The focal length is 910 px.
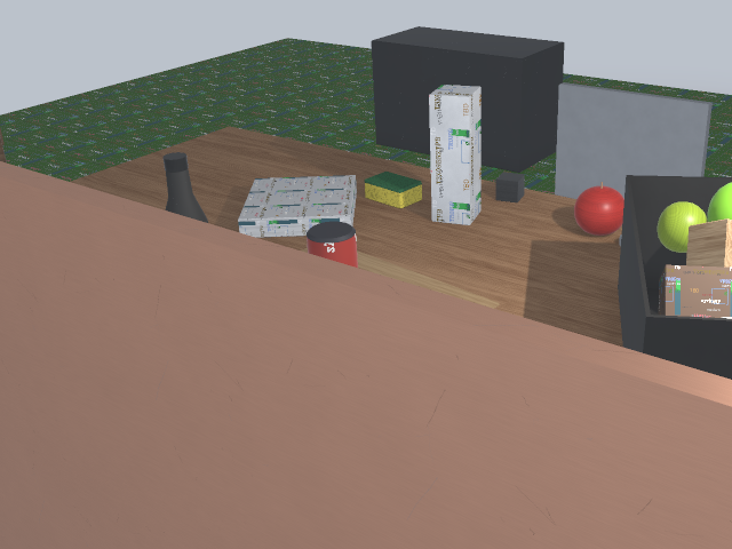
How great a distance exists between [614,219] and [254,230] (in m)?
0.58

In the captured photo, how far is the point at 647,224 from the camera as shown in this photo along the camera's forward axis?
1.23m

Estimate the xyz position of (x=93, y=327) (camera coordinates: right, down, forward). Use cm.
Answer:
(-19.8, 3.9, 67.4)

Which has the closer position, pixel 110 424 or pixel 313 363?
pixel 313 363

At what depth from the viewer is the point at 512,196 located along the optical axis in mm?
1597

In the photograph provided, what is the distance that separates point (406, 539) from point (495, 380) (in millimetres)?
144

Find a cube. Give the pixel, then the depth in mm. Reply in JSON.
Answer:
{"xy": [725, 245], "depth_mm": 986}

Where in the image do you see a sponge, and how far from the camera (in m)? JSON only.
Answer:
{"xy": [394, 190], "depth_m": 1.594}

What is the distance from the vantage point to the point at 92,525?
2.652 ft

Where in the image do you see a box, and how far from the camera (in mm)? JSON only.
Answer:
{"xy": [296, 205], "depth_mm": 1551}

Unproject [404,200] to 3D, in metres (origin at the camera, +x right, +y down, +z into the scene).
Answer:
(0.067, -0.130, 1.599)

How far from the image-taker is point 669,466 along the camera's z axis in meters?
0.40

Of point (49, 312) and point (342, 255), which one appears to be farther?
point (342, 255)

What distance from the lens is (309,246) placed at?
1213 mm

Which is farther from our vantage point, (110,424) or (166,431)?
(110,424)

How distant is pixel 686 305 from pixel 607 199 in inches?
18.46

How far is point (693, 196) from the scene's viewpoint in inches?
47.36

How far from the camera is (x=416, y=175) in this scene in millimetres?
1753

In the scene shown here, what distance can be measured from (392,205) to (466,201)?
0.16 metres

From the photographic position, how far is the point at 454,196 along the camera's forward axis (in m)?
1.51
